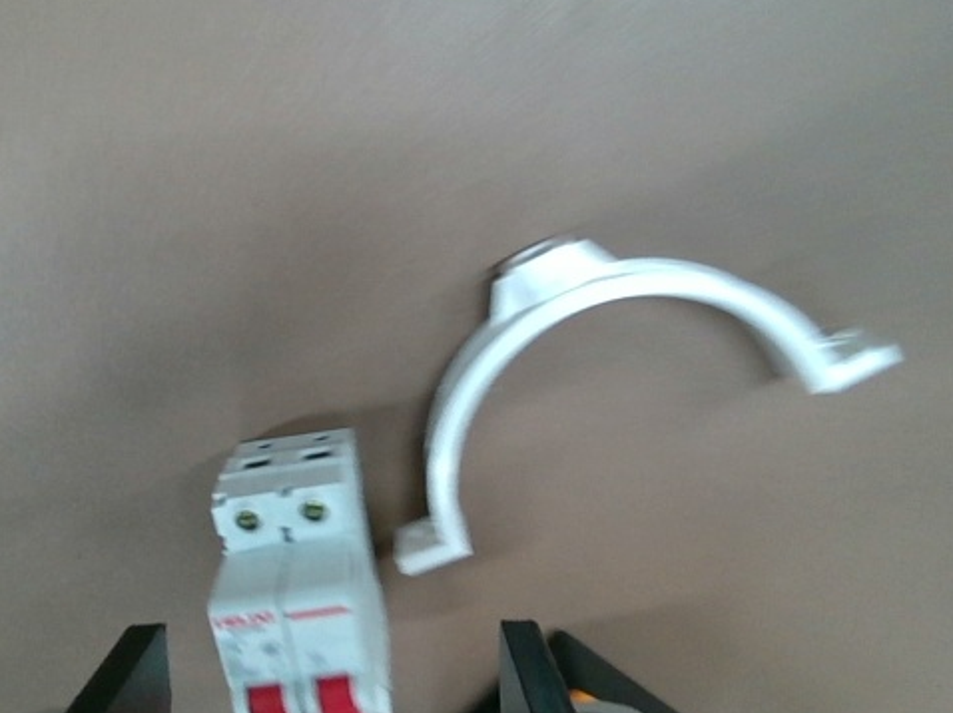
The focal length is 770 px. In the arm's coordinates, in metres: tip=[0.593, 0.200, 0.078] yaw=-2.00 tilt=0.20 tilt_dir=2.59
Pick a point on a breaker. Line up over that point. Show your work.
Breaker: at (296, 598)
Where the gripper would land: (340, 584)
Offset right in the picture ≈ -0.011 m
Offset up in the picture ≈ -0.003 m
Picture right, in the arm's axes = (cos(yaw), sin(yaw)) = (cos(-2.00), sin(-2.00)) = (-0.416, -0.909)
Picture up, in the arm's axes = (-sin(yaw), cos(yaw)) = (0.909, -0.416)
Move = offset right × picture right + offset up × picture up = -0.011 × (-0.416, -0.909) + (-0.003) × (0.909, -0.416) = (0.002, 0.011) m
New position = tip + move = (0.593, 0.200) + (0.002, 0.011) = (0.595, 0.211) m
Length of the move = √(0.002² + 0.011²) = 0.011 m
Lined up already (within 0.02 m)? 0.011 < 0.02, so yes
